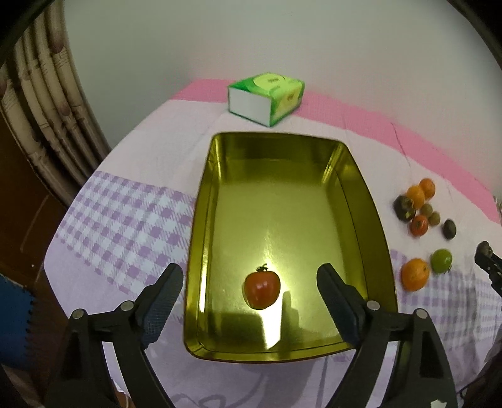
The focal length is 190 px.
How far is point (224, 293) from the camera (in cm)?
17.1
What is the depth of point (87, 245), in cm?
18.7
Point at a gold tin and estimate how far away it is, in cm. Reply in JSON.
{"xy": [372, 217], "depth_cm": 17.3}
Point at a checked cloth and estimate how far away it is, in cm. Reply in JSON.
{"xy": [125, 226], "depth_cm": 20.4}
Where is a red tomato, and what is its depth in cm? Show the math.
Pixel: (262, 289)
Edges: (243, 296), (280, 282)
Span in the image = sqrt((280 - 243)**2 + (296 - 282)**2) = 40 px
Real span ~ 3.4 cm
Depth = focal length * real span / span in the image = 190 * 3.4 / 40 = 16.1 cm
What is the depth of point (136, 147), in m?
0.283
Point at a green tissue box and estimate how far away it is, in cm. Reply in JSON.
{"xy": [266, 94], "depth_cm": 26.8}
